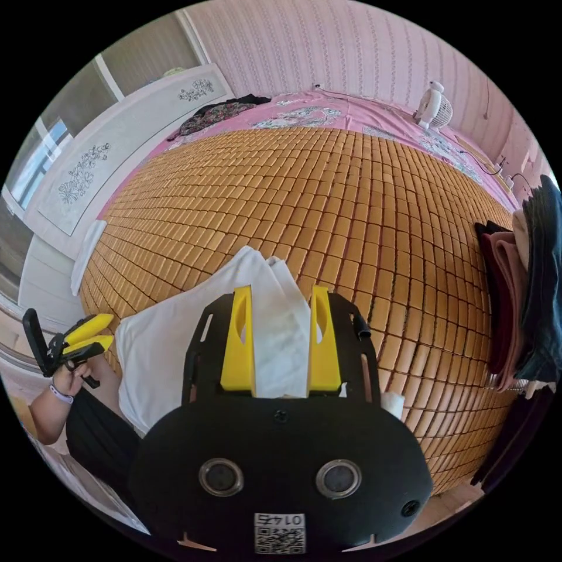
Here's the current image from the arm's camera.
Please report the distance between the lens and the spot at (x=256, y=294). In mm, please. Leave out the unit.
197
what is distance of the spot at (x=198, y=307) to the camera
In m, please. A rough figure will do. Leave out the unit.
0.20
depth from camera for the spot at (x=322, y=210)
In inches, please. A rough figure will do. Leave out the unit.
9
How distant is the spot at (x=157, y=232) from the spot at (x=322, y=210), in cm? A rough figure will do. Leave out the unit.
34
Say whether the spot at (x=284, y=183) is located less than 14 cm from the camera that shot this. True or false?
False.
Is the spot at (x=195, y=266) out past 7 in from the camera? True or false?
True.
